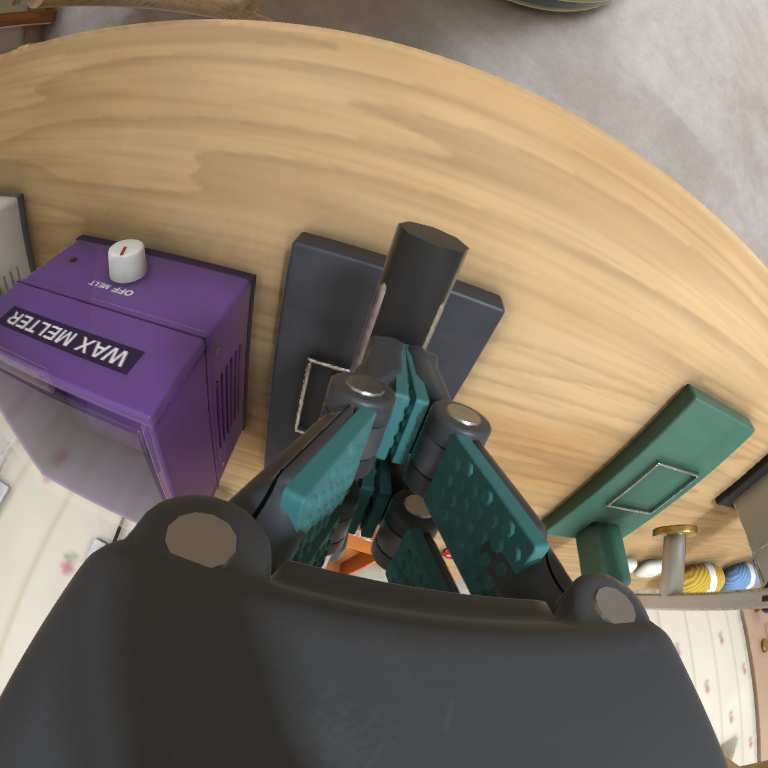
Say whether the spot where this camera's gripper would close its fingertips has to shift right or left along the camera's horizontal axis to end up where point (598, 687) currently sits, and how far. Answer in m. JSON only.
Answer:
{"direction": "right", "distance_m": 0.024}

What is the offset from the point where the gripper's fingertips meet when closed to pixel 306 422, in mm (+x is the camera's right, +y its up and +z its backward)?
(-62, -17, -168)

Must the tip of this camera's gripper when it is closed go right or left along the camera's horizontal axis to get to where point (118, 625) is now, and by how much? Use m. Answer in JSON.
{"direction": "left", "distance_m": 0.021}

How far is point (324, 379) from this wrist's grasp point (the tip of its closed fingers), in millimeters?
142

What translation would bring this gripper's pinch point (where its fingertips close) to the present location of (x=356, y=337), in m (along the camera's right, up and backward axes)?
(-0.017, 0.043, -0.107)

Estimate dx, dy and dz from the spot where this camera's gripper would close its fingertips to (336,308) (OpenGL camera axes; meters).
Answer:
(-0.028, 0.059, -0.094)

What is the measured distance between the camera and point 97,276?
18.8cm

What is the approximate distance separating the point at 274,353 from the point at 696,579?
81.4 cm

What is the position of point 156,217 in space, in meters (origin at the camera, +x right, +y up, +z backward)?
(-0.154, 0.113, -0.207)

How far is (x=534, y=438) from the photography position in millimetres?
311

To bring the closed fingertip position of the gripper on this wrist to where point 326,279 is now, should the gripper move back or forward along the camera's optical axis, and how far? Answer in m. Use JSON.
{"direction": "forward", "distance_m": 0.082}

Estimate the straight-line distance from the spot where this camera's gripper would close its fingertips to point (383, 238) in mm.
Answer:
128

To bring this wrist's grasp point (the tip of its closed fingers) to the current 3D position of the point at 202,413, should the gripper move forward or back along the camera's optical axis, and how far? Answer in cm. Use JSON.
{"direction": "forward", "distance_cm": 7.9}

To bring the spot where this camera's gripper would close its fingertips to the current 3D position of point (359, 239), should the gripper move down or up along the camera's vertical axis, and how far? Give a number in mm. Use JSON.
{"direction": "up", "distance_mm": 99}

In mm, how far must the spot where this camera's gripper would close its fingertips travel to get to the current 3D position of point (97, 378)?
134

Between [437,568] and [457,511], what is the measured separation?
0.02m

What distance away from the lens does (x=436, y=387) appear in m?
0.10

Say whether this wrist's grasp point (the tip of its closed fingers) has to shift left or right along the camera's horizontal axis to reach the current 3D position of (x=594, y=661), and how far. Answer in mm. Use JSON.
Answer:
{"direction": "right", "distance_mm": 25}

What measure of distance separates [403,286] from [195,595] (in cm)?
11.1

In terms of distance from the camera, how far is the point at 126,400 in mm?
139
